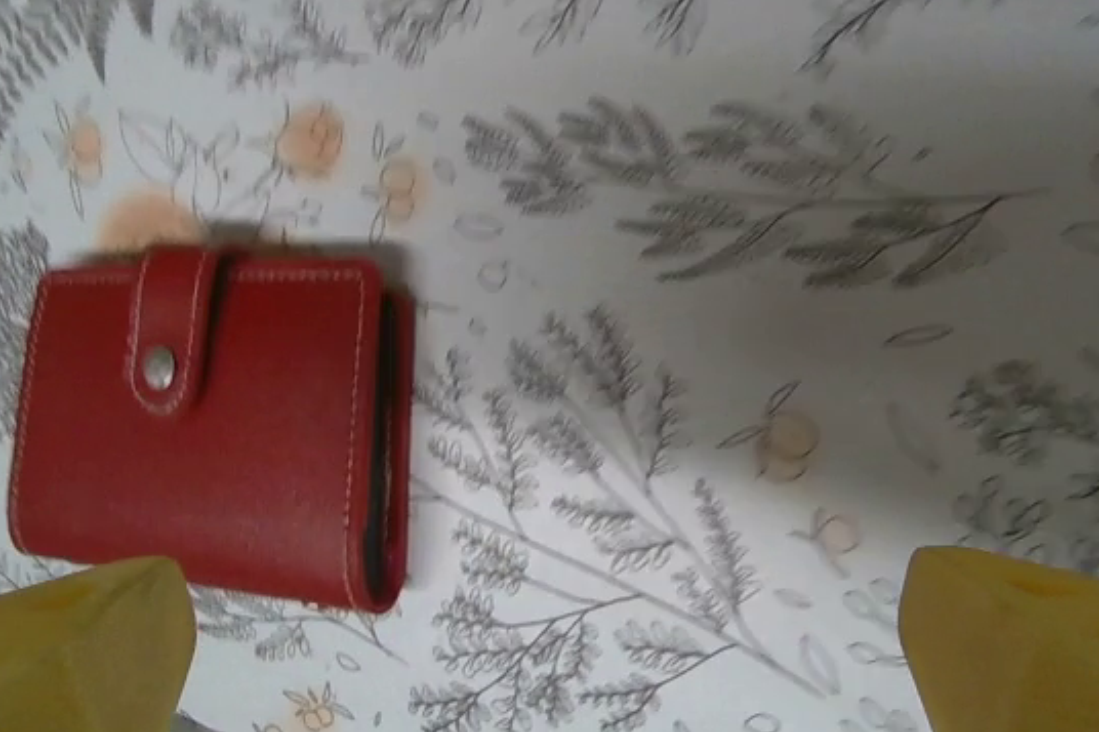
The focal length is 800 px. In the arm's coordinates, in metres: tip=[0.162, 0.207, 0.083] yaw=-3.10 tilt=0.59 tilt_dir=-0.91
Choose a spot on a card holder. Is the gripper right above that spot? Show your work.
Card holder: pixel (214, 427)
Going straight down, the gripper lands at: (674, 470)
Gap right in the image ≈ -0.101 m
Gap up in the image ≈ 0.007 m
Image right, in the arm's axes = (cos(yaw), sin(yaw)) = (cos(-3.10), sin(-3.10)) = (-0.999, -0.042)
Image up, in the arm's axes = (-sin(yaw), cos(yaw)) = (0.042, -0.999)
Move = gap right · image right + gap up · image up = -0.101 · (-0.999, -0.042) + 0.007 · (0.042, -0.999) = (0.101, -0.003) m
Target = tip + move = (0.162, 0.207) + (0.101, -0.003) = (0.263, 0.204) m
Length of the move = √(0.101² + (-0.003)²) = 0.101 m
Lined up (within 0.02 m)? 0.101 ≥ 0.02, so no
